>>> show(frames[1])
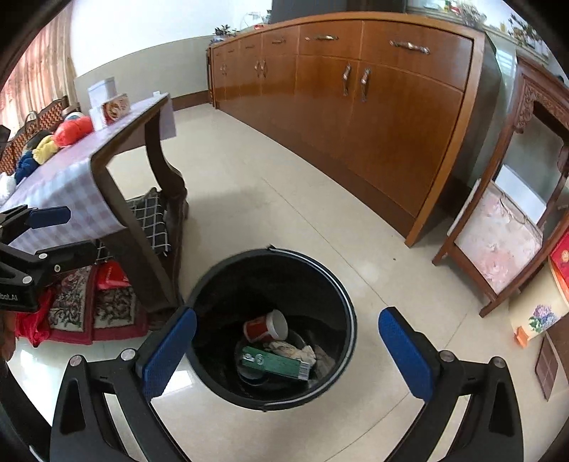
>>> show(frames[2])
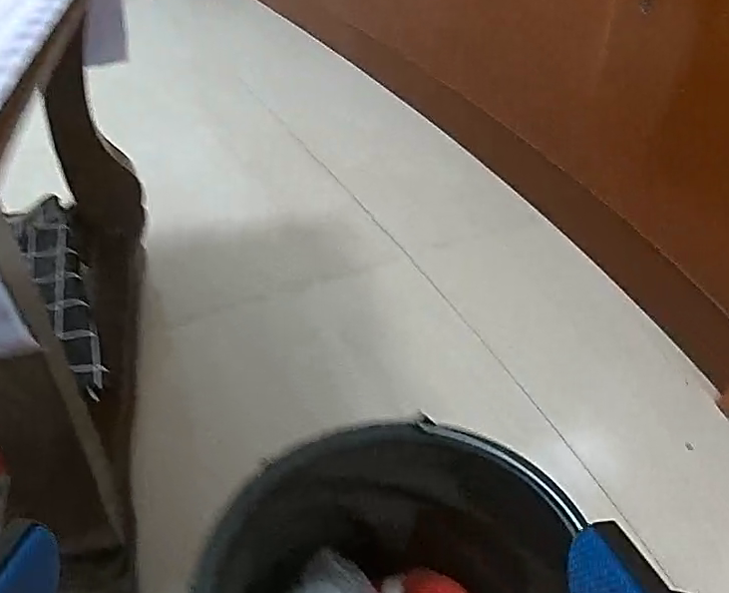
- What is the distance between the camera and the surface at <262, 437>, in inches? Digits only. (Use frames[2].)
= 25.3
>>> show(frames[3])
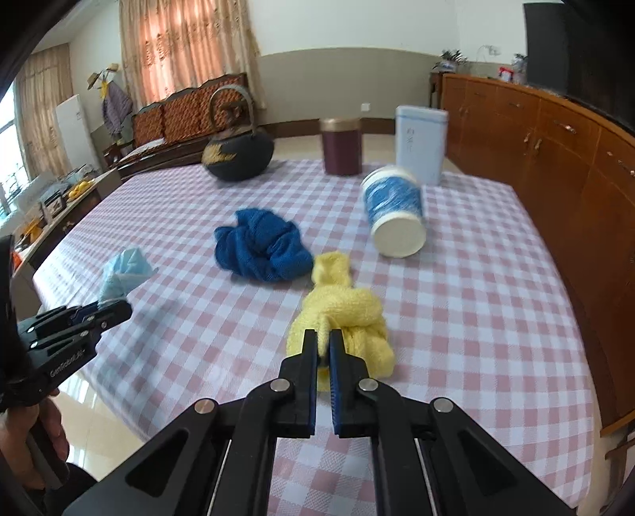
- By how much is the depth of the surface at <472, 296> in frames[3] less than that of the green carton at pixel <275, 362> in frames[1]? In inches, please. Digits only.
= 6.4
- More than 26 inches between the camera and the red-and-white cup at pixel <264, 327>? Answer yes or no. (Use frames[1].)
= no
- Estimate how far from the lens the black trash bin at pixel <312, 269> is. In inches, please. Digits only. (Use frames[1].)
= 13.3
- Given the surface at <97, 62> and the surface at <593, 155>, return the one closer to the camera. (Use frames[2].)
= surface at <97, 62>
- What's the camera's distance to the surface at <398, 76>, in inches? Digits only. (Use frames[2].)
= 49.5
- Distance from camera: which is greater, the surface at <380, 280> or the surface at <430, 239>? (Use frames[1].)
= surface at <430, 239>
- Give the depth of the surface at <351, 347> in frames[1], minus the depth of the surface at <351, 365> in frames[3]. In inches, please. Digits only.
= 6.1
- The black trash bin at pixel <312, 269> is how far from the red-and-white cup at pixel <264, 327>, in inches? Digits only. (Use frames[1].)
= 7.3
